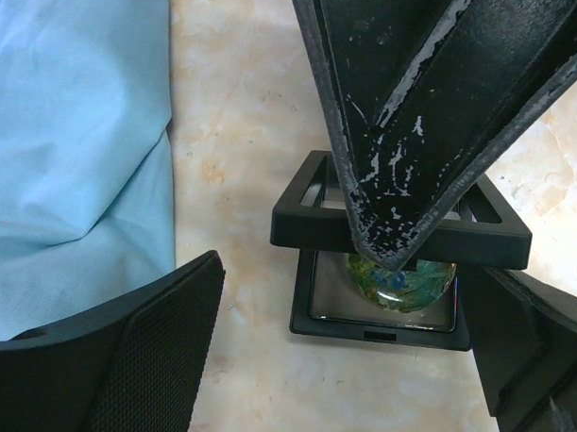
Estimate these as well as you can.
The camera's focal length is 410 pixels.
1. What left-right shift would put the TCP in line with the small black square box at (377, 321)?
right: 0.5 inches
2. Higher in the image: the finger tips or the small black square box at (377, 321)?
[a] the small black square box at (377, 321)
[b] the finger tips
b
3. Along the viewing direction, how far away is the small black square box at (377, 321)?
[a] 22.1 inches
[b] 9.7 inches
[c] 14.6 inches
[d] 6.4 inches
d
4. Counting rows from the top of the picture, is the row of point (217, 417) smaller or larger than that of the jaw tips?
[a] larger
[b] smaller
a
